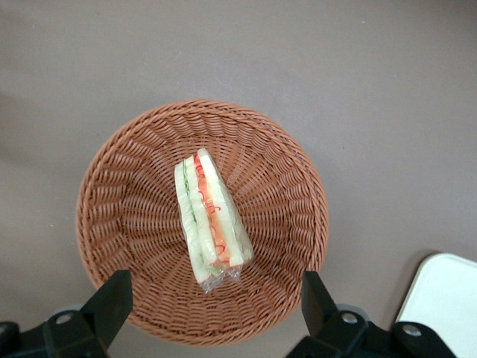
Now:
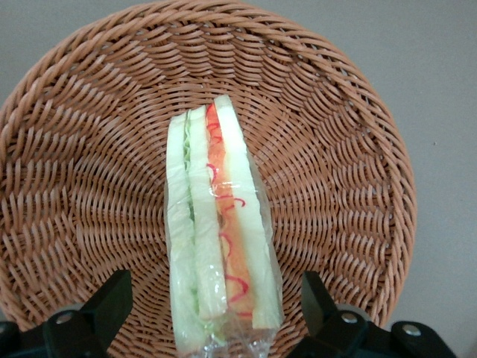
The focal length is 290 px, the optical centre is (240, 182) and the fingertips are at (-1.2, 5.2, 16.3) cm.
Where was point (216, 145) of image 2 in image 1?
[201, 179]
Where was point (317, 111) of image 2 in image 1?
[260, 145]
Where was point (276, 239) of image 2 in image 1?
[251, 226]
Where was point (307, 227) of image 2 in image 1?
[269, 216]
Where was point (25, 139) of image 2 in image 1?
[103, 176]
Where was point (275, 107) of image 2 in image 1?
[235, 146]
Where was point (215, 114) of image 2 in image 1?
[199, 160]
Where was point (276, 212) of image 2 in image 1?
[247, 209]
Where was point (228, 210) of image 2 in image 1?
[212, 213]
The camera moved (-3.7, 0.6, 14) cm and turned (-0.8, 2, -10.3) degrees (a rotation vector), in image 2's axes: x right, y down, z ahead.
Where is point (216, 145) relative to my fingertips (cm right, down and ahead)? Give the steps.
Match in image 1: (201, 179)
Lens distortion: small
With the camera's turn undone = (201, 179) rotated by (0.8, -2, 10.3) degrees = (192, 167)
Shift in x = 192 - 216 = -24 px
Pixels from centre = 192 - 240 = -48 px
Depth = (focal length * move right - pixels from centre * move ahead) / shift = (290 * (-3.7) - (-48) * 14) / (-24) = (-1073 - (-672)) / (-24) = -401 / (-24) = 16.7 cm
Right of the camera = (x - centre x) * depth / focal length = (216 - 240) * 16.7 / 290 = -1.4 cm
Down from the camera = (y - centre y) * depth / focal length = (145 - 182) * 16.7 / 290 = -2.1 cm
From the fingertips = (right, down, depth) - fingertips = (-1.4, -2.1, 16.7) - (-1.2, 5.2, 16.3) = (-0.2, -7.3, 0.4) cm
Would the fingertips close on that exact spot? no
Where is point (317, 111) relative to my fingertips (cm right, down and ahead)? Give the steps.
Match in image 1: (260, 145)
Lens distortion: small
With the camera's turn undone = (260, 145) rotated by (0.8, -2, 10.3) degrees = (257, 144)
Shift in x = 257 - 317 = -60 px
Pixels from centre = 257 - 240 = 17 px
Depth = (focal length * move right - pixels from centre * move ahead) / shift = (290 * (-3.7) - 17 * 14) / (-60) = (-1073 - 238) / (-60) = -1311 / (-60) = 21.9 cm
Right of the camera = (x - centre x) * depth / focal length = (317 - 240) * 21.9 / 290 = 5.8 cm
Down from the camera = (y - centre y) * depth / focal length = (111 - 182) * 21.9 / 290 = -5.4 cm
From the fingertips = (right, down, depth) - fingertips = (5.8, -5.4, 21.9) - (-1.2, 5.2, 16.3) = (7.0, -10.6, 5.6) cm
Would the fingertips close on that exact spot? no
